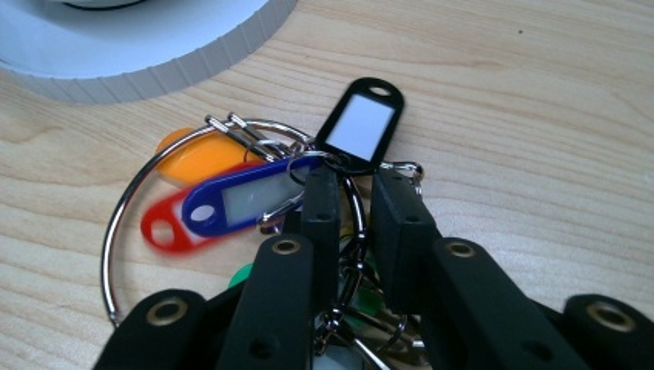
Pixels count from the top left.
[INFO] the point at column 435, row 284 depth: 6.6 centimetres
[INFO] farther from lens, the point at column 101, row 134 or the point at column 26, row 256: The point at column 101, row 134
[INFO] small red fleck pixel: No small red fleck in view
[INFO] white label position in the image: column 360, row 128
